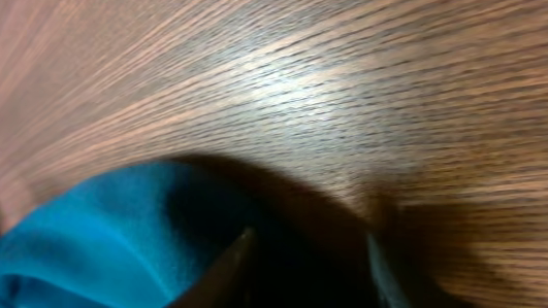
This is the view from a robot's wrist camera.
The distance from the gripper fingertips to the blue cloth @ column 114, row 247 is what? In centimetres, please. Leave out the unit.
9.5
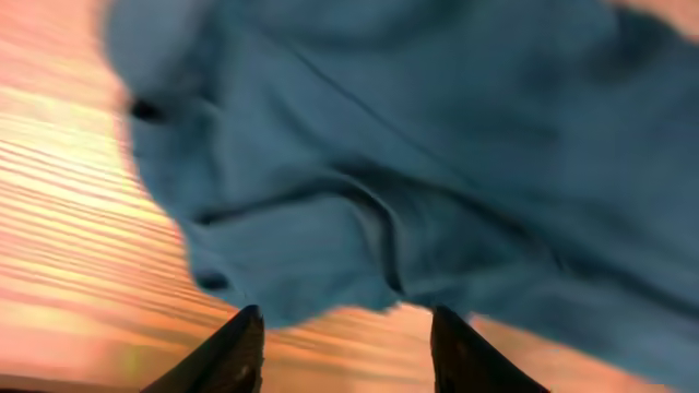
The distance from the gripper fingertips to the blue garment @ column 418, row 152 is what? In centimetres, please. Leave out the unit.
13.2
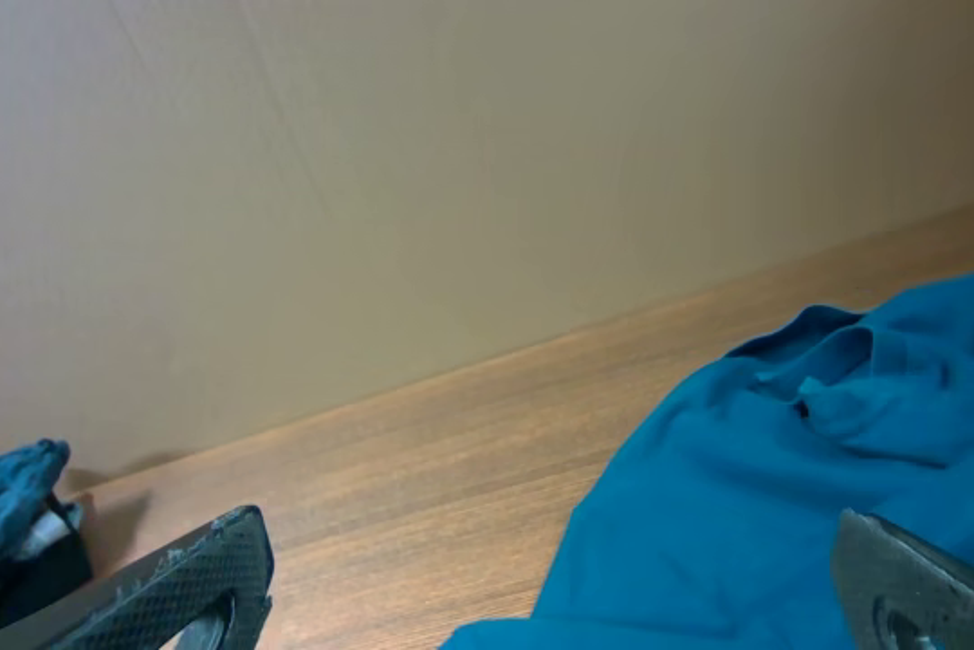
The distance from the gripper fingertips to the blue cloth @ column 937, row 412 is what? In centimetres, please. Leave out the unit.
29.3
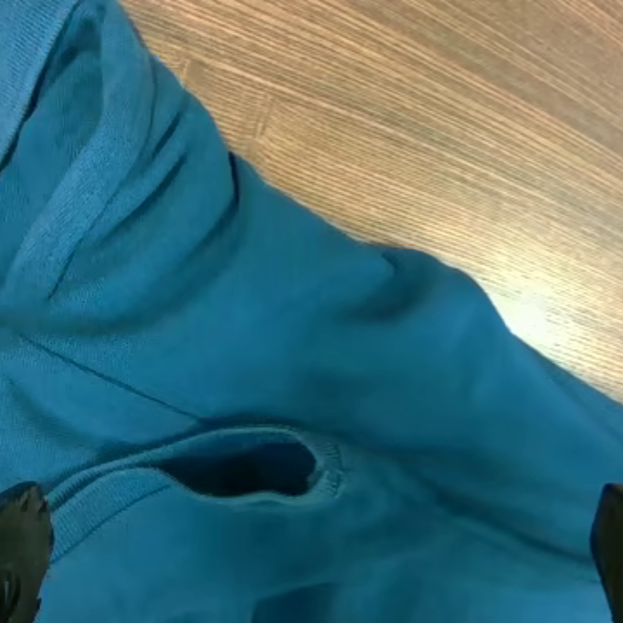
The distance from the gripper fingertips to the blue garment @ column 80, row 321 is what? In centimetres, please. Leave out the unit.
13.1
